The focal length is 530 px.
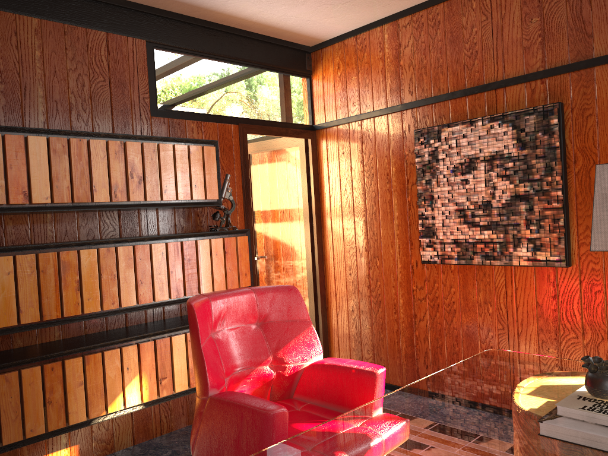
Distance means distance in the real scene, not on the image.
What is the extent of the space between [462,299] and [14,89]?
2.78 metres

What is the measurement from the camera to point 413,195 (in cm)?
351

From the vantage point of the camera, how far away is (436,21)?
3310mm

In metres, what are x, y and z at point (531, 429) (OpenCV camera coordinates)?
(0.62, 0.55, 1.45)

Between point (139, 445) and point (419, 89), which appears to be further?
point (419, 89)

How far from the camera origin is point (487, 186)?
307cm

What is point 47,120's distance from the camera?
2.77 meters

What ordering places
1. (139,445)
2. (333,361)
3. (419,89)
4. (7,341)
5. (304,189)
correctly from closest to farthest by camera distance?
(333,361) → (7,341) → (139,445) → (419,89) → (304,189)

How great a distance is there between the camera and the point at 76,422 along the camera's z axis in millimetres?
2517

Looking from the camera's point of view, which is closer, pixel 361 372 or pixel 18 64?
pixel 361 372

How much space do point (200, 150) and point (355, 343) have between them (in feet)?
6.17

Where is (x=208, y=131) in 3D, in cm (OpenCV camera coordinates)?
(-63, -63, 345)

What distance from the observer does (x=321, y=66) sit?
405 centimetres

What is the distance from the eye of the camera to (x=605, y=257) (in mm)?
2689

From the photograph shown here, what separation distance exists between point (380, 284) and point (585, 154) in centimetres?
158

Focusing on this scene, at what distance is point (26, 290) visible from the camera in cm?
238

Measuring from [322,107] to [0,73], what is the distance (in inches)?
86.6

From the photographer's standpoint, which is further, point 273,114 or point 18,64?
point 273,114

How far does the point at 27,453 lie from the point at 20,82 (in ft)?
6.17

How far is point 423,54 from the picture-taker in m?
3.39

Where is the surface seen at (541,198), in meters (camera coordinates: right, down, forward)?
(1.28, -0.16, 2.85)

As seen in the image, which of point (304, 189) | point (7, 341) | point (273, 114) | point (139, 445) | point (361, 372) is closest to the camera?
point (361, 372)

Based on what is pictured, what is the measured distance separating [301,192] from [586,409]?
9.86ft
